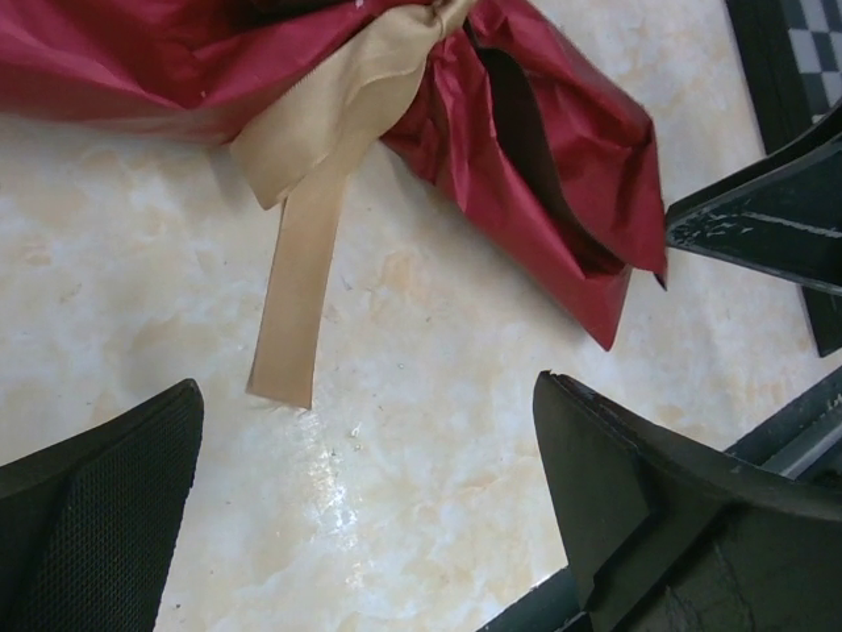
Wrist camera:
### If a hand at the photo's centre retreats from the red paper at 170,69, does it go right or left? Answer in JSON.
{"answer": "right"}

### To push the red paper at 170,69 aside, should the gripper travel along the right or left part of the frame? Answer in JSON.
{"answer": "left"}

